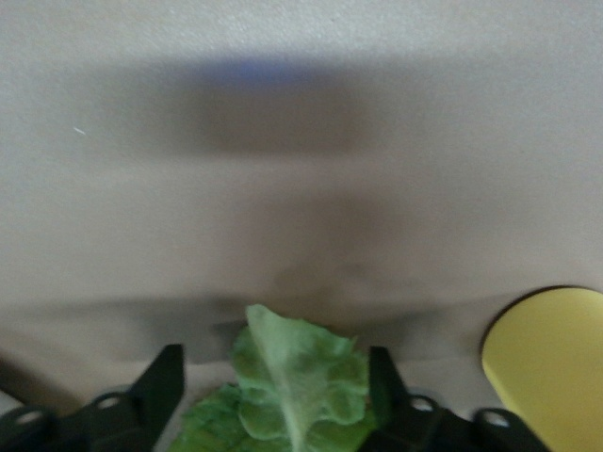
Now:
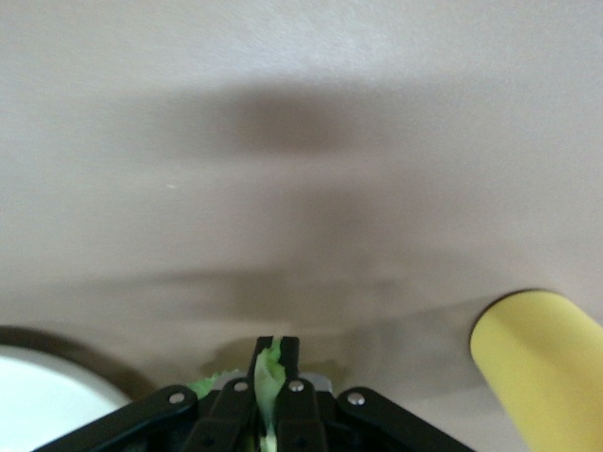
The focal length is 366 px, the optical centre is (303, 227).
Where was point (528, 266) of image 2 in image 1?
[563, 256]
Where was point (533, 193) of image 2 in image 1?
[581, 161]
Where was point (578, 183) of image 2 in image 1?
out of view
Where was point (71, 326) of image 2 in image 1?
out of view
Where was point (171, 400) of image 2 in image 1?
on the gripper
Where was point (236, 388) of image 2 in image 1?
on the gripper
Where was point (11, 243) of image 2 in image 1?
out of view
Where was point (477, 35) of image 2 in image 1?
out of view
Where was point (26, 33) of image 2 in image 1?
out of view
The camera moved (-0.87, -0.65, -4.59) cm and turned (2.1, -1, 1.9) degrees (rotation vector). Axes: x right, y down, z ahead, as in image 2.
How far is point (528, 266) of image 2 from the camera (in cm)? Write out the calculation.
Same point in image 1: (563, 256)
Lens distortion: small
Corrected for the turn = (563, 256) rotated by (-2.1, 1, -1.9) degrees = (575, 261)
Disparity in x = 575 - 528 = 47 px
Pixels from centre = 575 - 303 = 272 px
Depth = (focal length * move right - pixels from centre * move ahead) / disparity = (366 * (-0.87) - 272 * (-4.59)) / 47 = (-318.42 - (-1248.48)) / 47 = 930.06 / 47 = 19.8 cm
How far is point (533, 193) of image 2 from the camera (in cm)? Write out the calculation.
Same point in image 1: (581, 161)
Lens distortion: small
Corrected for the turn = (581, 161) rotated by (-2.1, 1, -1.9) degrees = (587, 165)
Disparity in x = 587 - 533 = 54 px
Pixels from centre = 587 - 303 = 284 px
Depth = (focal length * move right - pixels from centre * move ahead) / disparity = (366 * (-0.87) - 284 * (-4.59)) / 54 = (-318.42 - (-1303.56)) / 54 = 985.14 / 54 = 18.2 cm
